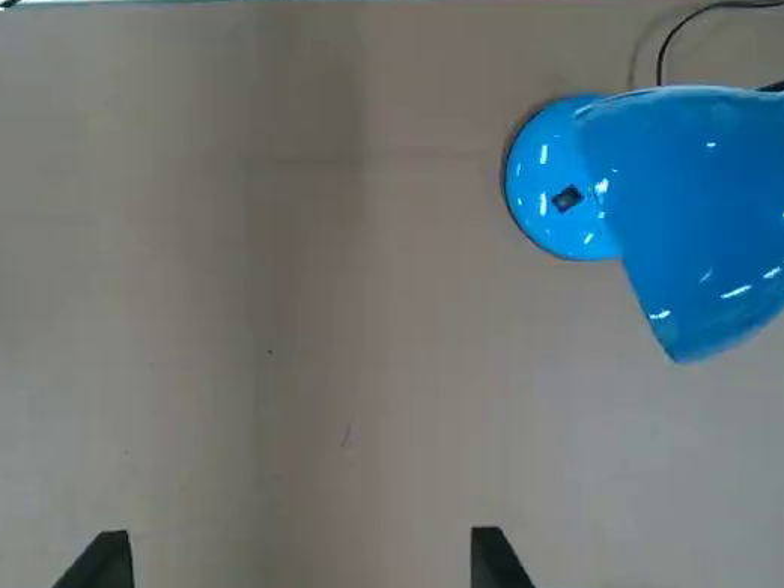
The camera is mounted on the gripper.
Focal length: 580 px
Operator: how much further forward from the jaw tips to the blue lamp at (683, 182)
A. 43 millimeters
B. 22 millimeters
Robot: A
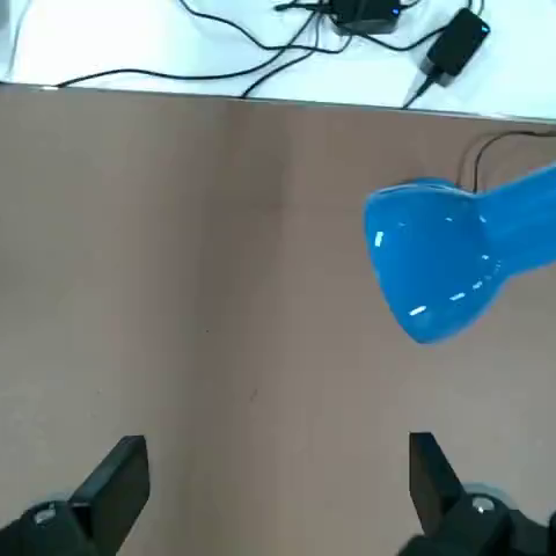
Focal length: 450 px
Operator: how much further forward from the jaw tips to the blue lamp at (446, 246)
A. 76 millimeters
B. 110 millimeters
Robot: B
